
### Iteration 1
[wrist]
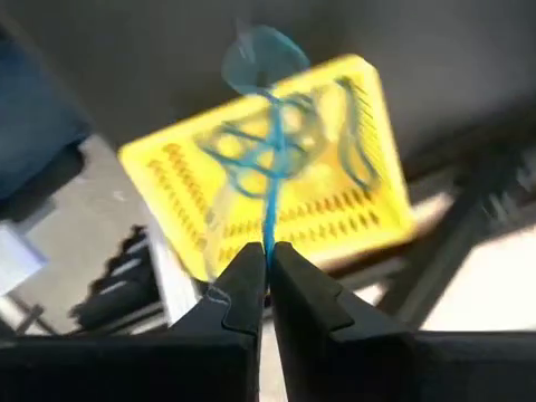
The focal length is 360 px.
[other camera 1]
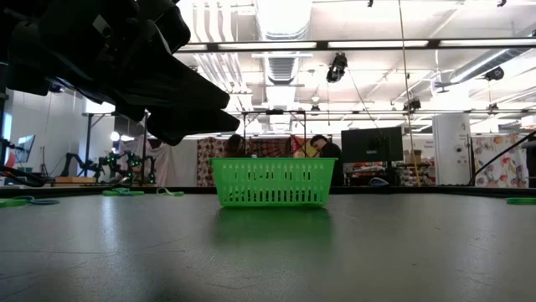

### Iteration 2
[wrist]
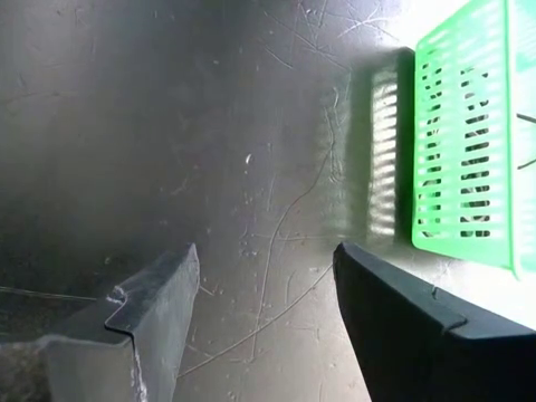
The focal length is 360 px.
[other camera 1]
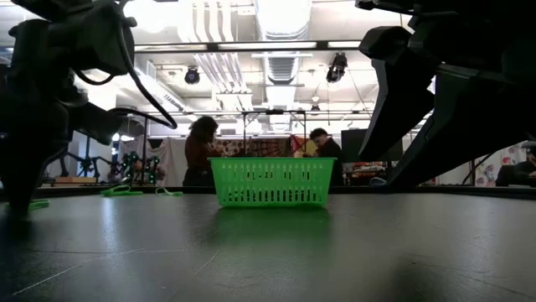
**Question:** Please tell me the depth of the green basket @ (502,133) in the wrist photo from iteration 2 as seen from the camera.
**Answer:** 0.170 m

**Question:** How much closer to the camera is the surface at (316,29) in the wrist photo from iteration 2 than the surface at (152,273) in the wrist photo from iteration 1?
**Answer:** 0.218 m

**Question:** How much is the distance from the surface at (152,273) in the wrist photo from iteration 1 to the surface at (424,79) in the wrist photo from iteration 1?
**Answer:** 0.323 m

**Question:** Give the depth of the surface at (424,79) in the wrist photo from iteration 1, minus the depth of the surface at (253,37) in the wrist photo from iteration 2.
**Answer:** 0.092 m

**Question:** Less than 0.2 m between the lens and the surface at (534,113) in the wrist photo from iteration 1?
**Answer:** no

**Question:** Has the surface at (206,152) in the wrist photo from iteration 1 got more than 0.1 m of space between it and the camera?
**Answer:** yes

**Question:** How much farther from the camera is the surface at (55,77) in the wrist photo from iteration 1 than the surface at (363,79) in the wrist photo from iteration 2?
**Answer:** 0.073 m

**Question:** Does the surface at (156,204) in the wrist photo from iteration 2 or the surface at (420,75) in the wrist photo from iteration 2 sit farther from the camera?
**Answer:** the surface at (420,75) in the wrist photo from iteration 2

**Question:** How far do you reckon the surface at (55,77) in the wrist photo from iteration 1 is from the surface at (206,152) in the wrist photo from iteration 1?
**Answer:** 0.136 m

